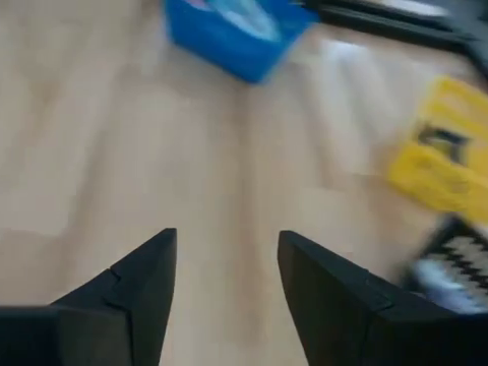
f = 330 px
Determine the displacement, expressed in the gripper frame, that brings the fingertips to the blue bin near column 243, row 54. Report lengths in cm.

right: 3.1 cm, then up: 6.2 cm, then forward: 28.0 cm

Is the yellow bin near column 465, row 188 to the gripper's left or to its right?

right

How far forward until the jaws are level with the yellow bin near column 465, row 188 in cm?

approximately 16.3 cm

